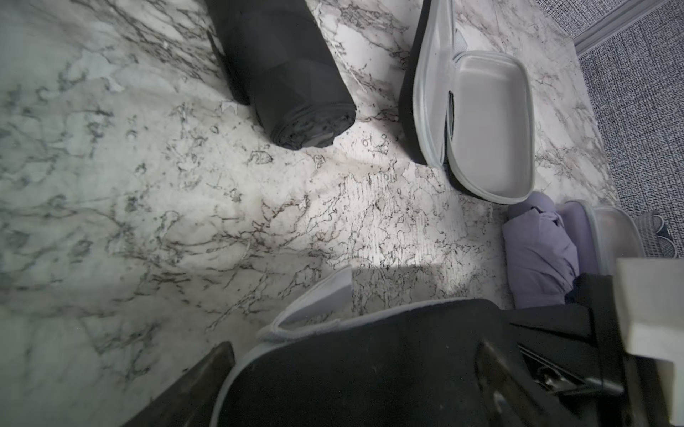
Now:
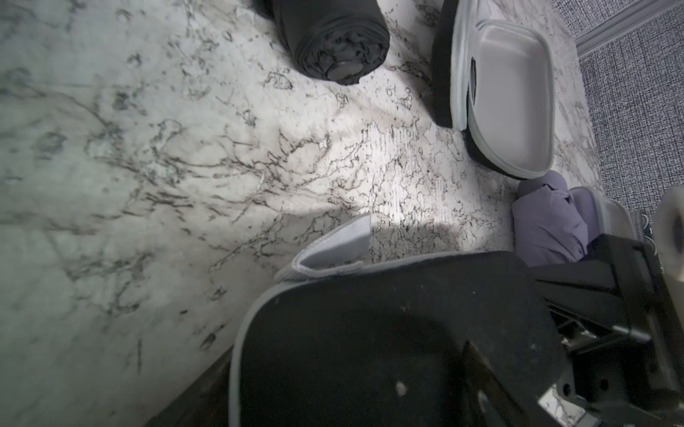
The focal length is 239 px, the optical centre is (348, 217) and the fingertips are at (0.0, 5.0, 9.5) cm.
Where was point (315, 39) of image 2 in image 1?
[286, 125]
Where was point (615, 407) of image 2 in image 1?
out of view
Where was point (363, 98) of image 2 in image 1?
[340, 154]
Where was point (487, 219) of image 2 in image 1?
[474, 244]
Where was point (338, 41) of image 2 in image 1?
[306, 124]
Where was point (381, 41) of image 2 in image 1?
[346, 113]
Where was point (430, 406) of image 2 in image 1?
out of view
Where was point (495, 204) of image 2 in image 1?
[482, 227]
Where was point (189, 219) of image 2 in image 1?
[187, 291]
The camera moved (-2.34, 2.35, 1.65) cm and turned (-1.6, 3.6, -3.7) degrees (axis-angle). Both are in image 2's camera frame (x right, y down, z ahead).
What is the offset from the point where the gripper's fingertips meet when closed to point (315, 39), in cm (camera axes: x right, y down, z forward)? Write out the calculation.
In image 1: (286, 125)
Lens distortion: small
With the camera's turn undone = (286, 125) rotated by (1.6, -3.6, 3.7) degrees = (275, 111)
Shift in y = 111 - 39 = 72 px
Pixels from centre = 111 - 217 = -106 px
Depth = (focal length * move down - pixels from centre * move ahead) / shift = (239 * 2.35 - (-106) * 1.65) / 72 = (561.65 - (-174.9)) / 72 = 736.55 / 72 = 10.2 cm
Right of the camera ~ -1.4 cm
Down from the camera ~ -7.2 cm
From the fingertips = (right, down, depth) - fingertips = (-1.4, -7.2, 10.2) - (0.0, 5.0, 9.5) = (-1.4, -12.2, 0.7) cm
If I closed now, would that point be between the fingertips? no
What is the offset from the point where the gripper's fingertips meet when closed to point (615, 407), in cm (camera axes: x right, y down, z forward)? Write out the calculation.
In image 1: out of view, so can't triangulate
Depth by eye ~ 14.0 cm
Right of the camera ~ 15.7 cm
Down from the camera ~ 10.5 cm
From the fingertips = (right, down, depth) - fingertips = (15.7, 10.5, 14.0) - (0.0, 5.0, 9.5) = (15.7, 5.5, 4.5) cm
If I closed now, would that point be between the fingertips? no
